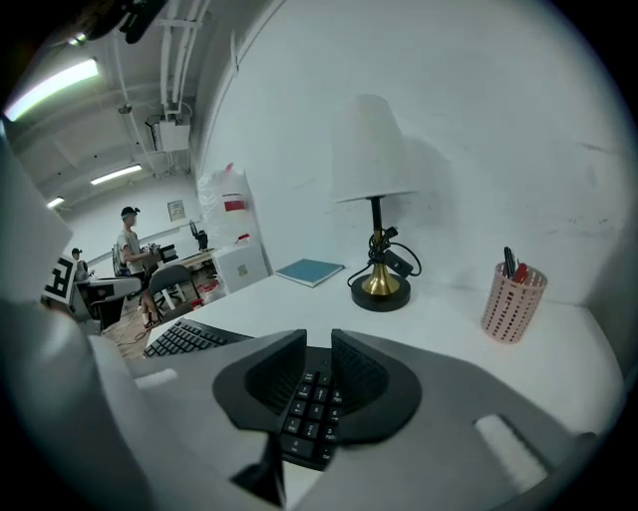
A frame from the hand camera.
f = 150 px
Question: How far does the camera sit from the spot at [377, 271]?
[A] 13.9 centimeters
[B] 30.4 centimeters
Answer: [B] 30.4 centimeters

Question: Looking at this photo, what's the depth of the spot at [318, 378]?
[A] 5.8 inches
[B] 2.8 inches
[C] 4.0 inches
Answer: [A] 5.8 inches

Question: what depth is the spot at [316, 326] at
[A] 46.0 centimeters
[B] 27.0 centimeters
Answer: [B] 27.0 centimeters

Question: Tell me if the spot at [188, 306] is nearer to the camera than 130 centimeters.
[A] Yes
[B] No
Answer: [B] No

